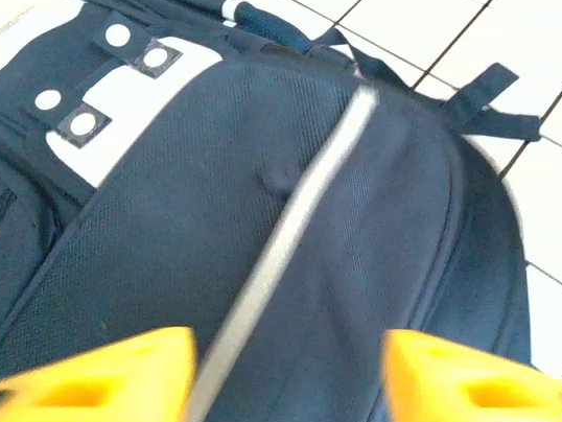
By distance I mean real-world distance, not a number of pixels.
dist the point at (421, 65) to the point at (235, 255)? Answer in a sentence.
Measured in 3D, the distance from the point at (421, 65) to the point at (235, 255) is 27.6 centimetres.
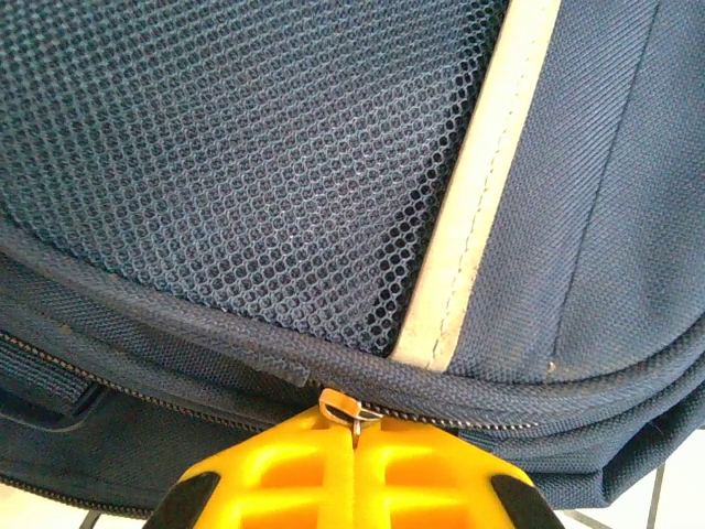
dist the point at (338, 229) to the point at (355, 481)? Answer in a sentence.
Measured in 3D, the distance from the point at (338, 229) to the point at (355, 481) is 4.0 centimetres.
